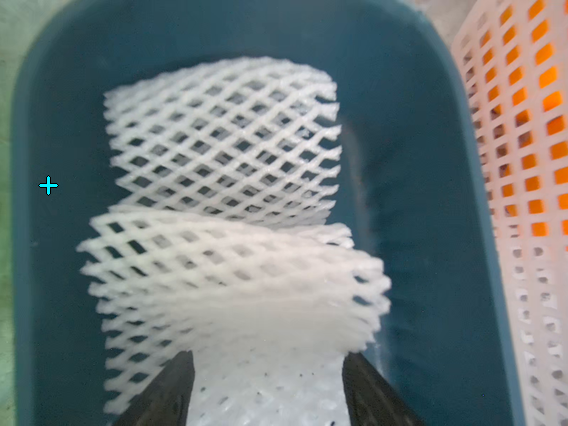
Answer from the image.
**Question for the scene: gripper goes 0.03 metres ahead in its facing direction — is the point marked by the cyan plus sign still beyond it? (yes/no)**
no

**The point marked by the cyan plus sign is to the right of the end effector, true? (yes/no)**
no

